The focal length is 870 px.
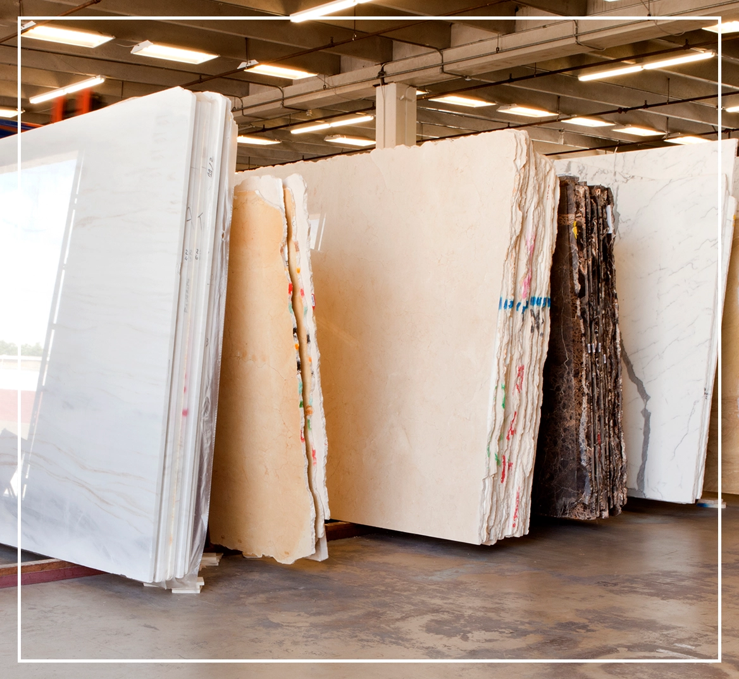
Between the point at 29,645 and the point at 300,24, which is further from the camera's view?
the point at 300,24

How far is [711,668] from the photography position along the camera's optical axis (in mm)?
2693

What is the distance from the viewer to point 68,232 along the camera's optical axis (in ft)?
12.3

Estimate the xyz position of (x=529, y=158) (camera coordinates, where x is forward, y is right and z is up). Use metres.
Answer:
(4.09, 0.76, 0.86)

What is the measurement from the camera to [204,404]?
3414 mm

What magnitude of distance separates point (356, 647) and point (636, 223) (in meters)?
3.51

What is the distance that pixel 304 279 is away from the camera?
3.75 metres

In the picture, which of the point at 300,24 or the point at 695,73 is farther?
the point at 695,73

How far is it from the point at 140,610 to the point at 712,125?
44.9 feet

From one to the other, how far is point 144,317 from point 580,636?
1.99m

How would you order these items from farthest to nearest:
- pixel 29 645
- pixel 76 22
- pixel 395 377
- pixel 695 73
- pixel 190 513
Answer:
pixel 695 73, pixel 76 22, pixel 395 377, pixel 190 513, pixel 29 645

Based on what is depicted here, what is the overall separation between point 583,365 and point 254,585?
2.11 m

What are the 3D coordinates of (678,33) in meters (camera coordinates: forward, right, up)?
(8.64, 3.09, 3.06)

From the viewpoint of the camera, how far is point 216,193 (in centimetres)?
341

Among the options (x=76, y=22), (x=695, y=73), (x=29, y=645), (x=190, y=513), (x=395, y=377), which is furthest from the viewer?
(x=695, y=73)

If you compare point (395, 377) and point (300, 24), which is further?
point (300, 24)

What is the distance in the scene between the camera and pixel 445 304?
4.30m

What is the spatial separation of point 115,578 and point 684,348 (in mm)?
3476

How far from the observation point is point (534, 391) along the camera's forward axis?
4.26m

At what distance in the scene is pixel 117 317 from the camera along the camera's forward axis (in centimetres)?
348

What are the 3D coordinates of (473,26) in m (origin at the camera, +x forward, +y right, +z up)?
(9.65, 1.16, 3.49)

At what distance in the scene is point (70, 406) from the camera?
366 centimetres

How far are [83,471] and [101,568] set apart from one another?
0.40 m
